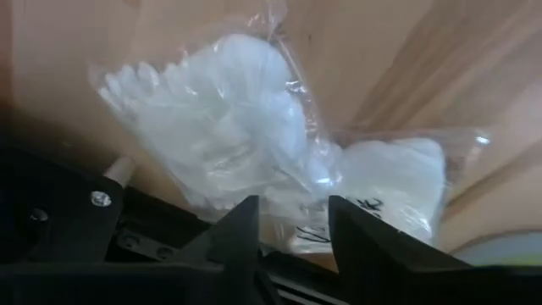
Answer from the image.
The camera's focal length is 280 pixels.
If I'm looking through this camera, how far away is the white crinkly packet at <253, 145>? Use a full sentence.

Seen from the camera, the white crinkly packet at <253, 145> lies at a depth of 11.5 cm.

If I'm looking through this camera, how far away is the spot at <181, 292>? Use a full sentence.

Seen from the camera, the spot at <181, 292> lies at a depth of 3.5 cm.

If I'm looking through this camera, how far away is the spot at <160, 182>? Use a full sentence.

Seen from the camera, the spot at <160, 182> lies at a depth of 15.8 cm.

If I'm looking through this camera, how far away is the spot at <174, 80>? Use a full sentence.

Seen from the camera, the spot at <174, 80> lies at a depth of 10.8 cm.

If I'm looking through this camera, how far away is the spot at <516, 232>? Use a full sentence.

Seen from the camera, the spot at <516, 232> lies at a depth of 16.4 cm.

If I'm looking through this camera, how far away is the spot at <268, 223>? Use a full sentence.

Seen from the camera, the spot at <268, 223> lies at a depth of 17.1 cm.

